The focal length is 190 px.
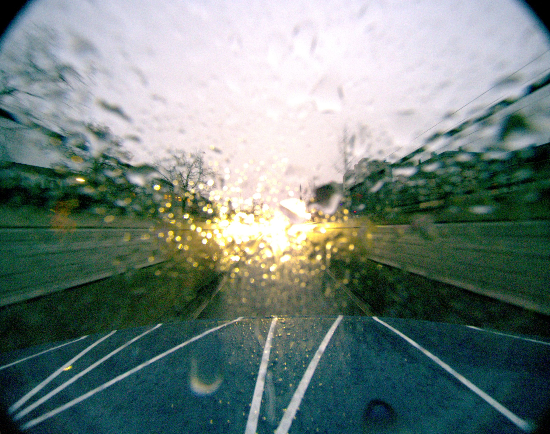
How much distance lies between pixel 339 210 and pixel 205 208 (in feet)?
17.5

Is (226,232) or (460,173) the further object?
(460,173)

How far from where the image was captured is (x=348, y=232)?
5782 mm

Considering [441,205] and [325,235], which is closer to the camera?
[325,235]

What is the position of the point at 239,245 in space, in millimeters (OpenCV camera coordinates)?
(-2454, 1757, 12928)

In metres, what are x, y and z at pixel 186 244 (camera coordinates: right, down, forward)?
(-2.69, 0.75, 5.77)

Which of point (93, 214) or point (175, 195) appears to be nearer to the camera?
point (175, 195)

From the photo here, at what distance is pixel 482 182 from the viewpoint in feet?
116

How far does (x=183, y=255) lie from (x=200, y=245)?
1.23 m

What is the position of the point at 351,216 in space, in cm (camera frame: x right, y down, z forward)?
(240, -8, 610)

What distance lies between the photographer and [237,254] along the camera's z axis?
9.38 m

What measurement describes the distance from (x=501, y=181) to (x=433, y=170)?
1027 cm

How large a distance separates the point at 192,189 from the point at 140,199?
1792 centimetres

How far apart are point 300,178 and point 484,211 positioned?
112 feet

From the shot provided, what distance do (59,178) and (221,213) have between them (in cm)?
4816

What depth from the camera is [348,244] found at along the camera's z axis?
19.3 feet

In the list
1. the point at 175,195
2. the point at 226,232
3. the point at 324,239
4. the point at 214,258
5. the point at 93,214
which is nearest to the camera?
the point at 175,195

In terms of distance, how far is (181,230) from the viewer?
5507 millimetres

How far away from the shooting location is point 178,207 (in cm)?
577

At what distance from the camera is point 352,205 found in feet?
19.9

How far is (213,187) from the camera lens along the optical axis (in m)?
43.5

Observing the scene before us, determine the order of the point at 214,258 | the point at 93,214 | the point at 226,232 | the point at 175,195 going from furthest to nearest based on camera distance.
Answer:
the point at 93,214 → the point at 226,232 → the point at 214,258 → the point at 175,195

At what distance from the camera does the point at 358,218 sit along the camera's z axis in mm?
5688
